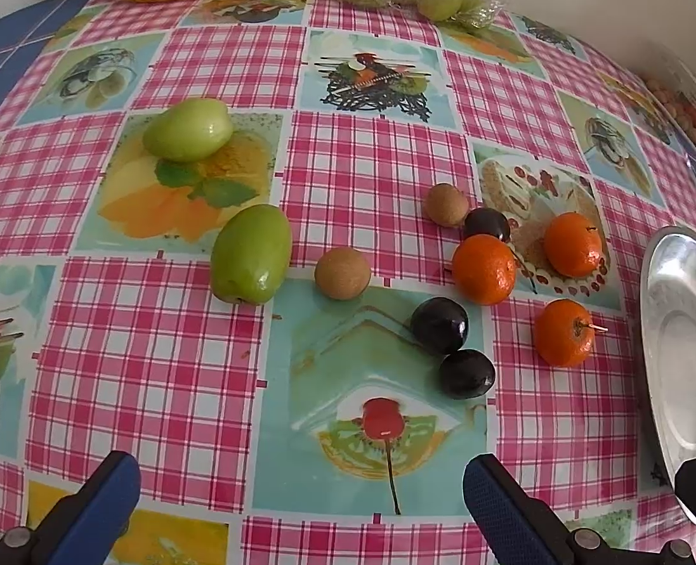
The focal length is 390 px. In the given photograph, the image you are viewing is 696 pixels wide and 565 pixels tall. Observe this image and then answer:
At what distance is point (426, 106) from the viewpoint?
10.70 inches

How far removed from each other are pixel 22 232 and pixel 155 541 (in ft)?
0.669

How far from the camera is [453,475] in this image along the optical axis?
16.5 centimetres

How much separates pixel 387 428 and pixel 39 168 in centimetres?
28.5

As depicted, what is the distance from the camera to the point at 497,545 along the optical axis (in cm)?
7.8

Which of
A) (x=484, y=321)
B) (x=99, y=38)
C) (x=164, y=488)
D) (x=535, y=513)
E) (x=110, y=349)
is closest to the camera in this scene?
(x=535, y=513)

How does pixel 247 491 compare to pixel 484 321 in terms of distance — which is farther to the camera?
pixel 484 321

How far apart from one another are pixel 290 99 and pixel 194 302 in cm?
16.1

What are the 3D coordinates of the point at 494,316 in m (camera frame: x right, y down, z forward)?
(0.082, 0.017, 0.206)

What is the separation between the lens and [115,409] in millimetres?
153

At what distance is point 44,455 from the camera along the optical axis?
0.444 ft

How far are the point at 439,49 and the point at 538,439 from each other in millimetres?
326

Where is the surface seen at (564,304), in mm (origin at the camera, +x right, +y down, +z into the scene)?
(116, 7, 185)

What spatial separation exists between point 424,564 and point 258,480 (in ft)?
0.292

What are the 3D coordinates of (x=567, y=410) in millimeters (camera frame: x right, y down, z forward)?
(128, 67, 189)

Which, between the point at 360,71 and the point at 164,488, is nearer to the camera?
the point at 164,488

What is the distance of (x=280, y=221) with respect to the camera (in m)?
0.180

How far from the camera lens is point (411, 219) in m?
0.223

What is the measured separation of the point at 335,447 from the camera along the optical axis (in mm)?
164

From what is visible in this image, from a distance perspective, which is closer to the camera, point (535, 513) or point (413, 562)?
point (535, 513)

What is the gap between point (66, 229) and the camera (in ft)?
0.619

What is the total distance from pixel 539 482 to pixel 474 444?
1.90 inches

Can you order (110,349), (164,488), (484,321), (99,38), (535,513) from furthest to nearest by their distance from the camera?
(99,38) → (484,321) → (110,349) → (164,488) → (535,513)
